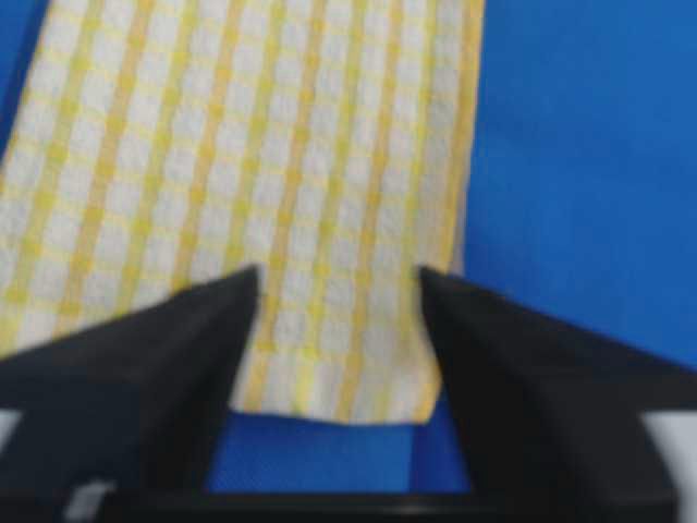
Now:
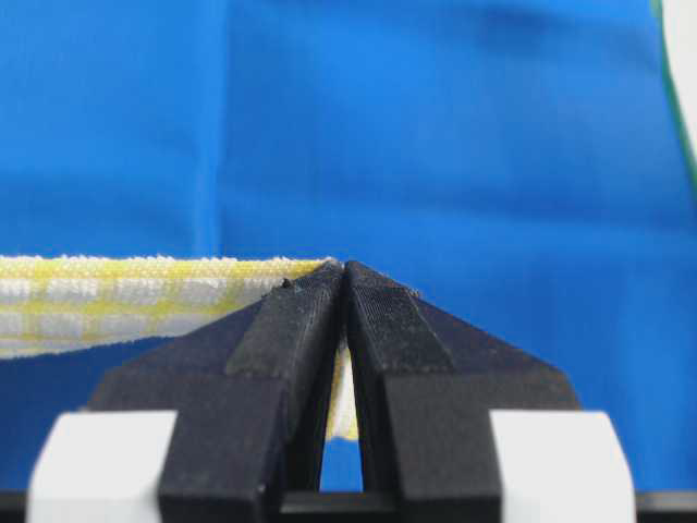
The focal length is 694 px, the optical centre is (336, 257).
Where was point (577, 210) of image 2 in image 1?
out of view
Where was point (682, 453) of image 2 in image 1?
out of view
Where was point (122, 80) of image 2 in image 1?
out of view
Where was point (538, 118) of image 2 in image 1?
out of view
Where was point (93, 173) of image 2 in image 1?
out of view
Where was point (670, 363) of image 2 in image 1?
out of view
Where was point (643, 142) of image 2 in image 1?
out of view
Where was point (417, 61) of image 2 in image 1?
out of view
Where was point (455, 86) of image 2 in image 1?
out of view
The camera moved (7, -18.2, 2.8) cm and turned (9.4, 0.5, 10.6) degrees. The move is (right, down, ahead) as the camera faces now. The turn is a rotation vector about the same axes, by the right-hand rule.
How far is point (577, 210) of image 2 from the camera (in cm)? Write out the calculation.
Same point in image 1: out of view, so can't triangulate
Depth by eye ≈ 34.3 cm
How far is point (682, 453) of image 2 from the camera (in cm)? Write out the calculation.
Same point in image 1: out of view, so can't triangulate
Depth by eye ≈ 30.2 cm
